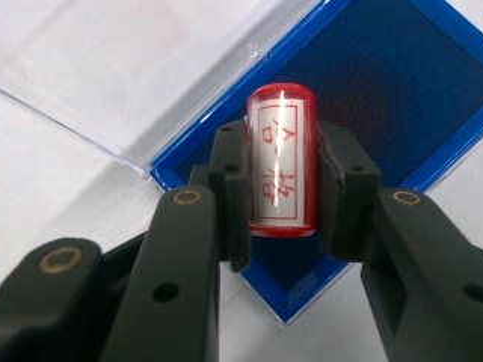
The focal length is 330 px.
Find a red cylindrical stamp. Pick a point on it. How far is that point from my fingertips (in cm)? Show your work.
Where the fingertips would meet: pixel (271, 166), depth ≈ 10.8 cm
Red cylindrical stamp: pixel (281, 118), depth ≈ 10.1 cm
Ahead = object depth − fingertip depth = 10.1 − 10.8 = -0.7 cm
Right of the fingertips ≈ 0.3 cm
Down from the fingertips ≈ -1.5 cm
Straight-line distance = √(ahead² + right² + down²) = √((-0.7)² + 0.3² + (-1.5)²) = 1.7 cm
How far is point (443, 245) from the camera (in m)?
0.064
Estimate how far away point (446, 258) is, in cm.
6.0
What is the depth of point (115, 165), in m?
0.152
